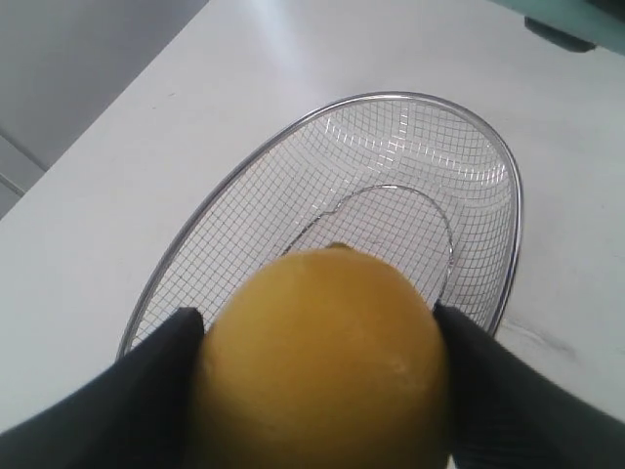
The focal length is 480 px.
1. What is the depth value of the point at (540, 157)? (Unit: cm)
It's roughly 36.8 cm from the lens.
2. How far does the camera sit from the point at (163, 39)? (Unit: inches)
It's 38.7 in away.
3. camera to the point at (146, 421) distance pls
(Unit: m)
Estimated at 0.080 m.
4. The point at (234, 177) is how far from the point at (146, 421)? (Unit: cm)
roughly 28.8 cm
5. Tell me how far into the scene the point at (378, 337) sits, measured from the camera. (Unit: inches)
Around 3.5 in.
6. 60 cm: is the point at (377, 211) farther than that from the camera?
no
